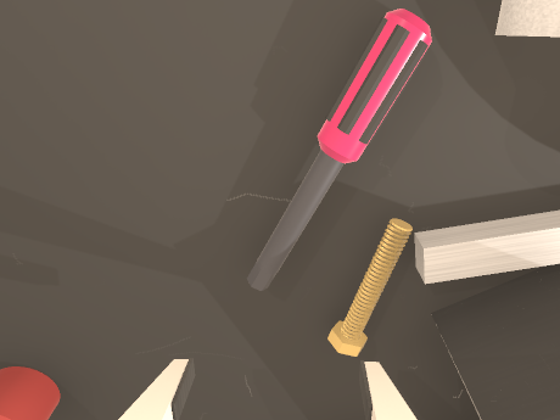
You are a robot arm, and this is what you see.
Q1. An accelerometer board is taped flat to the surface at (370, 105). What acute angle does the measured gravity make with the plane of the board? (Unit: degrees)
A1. roughly 82°

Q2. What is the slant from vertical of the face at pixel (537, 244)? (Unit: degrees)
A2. roughly 90°

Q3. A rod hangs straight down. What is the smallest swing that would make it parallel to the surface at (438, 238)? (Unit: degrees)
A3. roughly 0°

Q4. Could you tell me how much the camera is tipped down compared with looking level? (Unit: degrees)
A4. roughly 67°

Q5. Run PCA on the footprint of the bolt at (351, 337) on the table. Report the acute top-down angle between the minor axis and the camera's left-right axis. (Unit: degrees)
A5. roughly 12°

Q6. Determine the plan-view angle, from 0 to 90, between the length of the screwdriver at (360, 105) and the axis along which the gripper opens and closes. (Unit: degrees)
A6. roughly 62°

